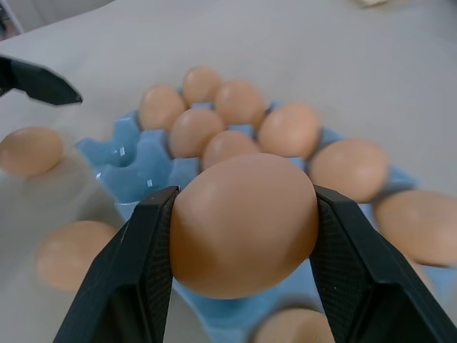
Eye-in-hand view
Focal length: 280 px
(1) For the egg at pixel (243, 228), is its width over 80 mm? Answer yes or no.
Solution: No
